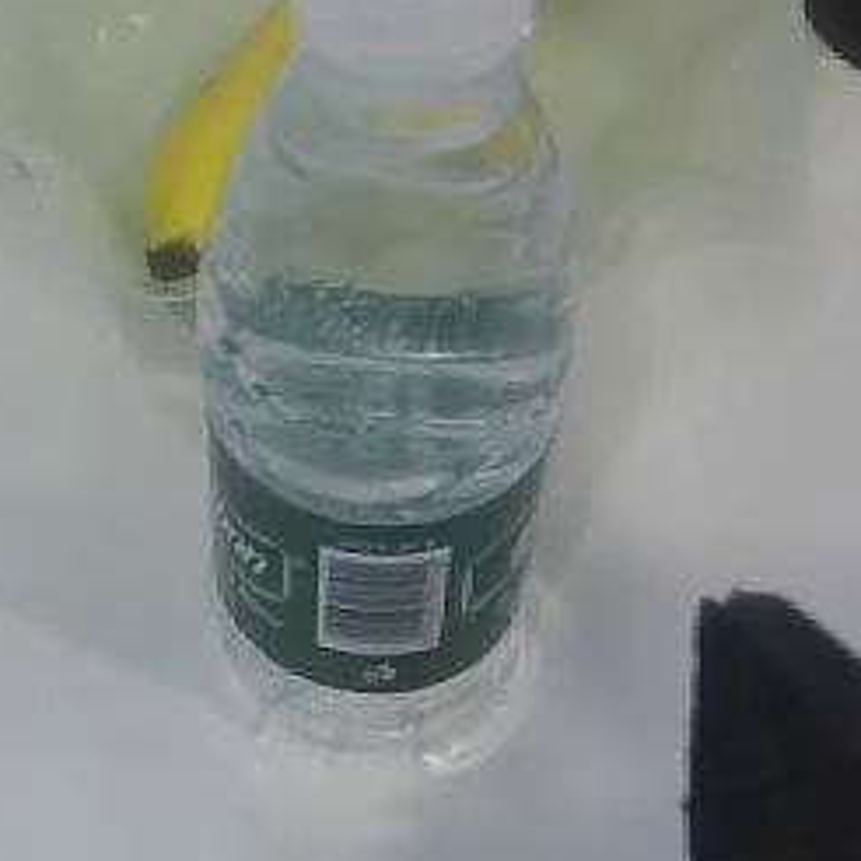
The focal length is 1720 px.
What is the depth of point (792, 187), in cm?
43.0
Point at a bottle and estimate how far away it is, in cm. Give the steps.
Pixel: (383, 267)
Edges: (201, 304), (568, 304)
Span in pixels = 568 − 201 = 367 px
Physical span ≈ 5.5 cm
Depth = focal length × physical span / span in pixels = 1720 × 5.5 / 367 = 25.8 cm
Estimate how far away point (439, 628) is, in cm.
29.1
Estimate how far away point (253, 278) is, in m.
0.248
